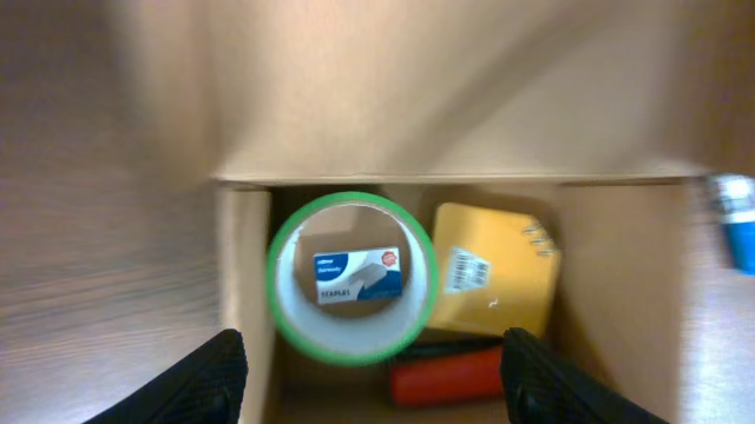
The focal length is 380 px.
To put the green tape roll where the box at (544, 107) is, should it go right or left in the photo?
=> Right.
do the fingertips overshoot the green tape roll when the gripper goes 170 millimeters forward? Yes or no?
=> Yes.
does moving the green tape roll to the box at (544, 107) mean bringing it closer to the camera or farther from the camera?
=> Closer.
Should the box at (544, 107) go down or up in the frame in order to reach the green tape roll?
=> Down.
